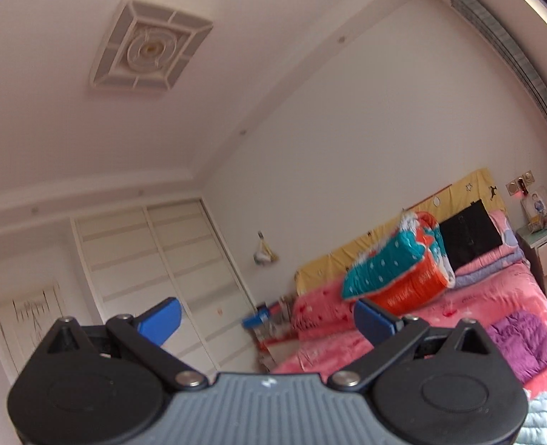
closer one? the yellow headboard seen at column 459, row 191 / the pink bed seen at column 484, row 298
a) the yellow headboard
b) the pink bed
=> b
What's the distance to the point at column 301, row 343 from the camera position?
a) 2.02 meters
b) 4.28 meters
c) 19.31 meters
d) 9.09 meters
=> a
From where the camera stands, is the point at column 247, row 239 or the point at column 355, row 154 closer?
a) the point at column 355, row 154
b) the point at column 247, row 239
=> a
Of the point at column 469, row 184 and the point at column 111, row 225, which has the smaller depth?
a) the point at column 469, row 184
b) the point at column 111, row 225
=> a
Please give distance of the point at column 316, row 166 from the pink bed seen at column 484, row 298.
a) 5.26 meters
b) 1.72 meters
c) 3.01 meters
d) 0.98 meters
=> b
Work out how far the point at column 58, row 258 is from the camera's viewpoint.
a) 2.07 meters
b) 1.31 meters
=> a
